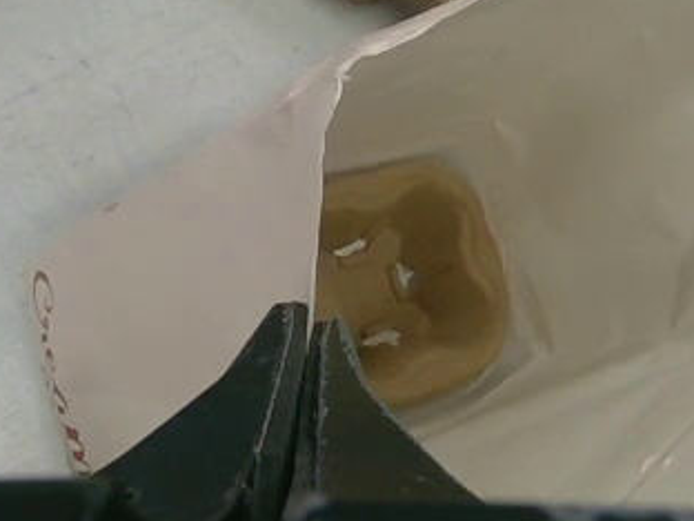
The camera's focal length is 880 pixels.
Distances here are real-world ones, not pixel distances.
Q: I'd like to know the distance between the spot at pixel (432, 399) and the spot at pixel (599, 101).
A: 15.4 centimeters
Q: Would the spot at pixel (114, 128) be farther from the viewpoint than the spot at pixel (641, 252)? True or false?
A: true
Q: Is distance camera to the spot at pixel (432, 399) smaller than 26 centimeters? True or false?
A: false
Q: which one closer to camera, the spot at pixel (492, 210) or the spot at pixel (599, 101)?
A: the spot at pixel (599, 101)
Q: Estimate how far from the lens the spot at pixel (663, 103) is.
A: 31.7 centimeters
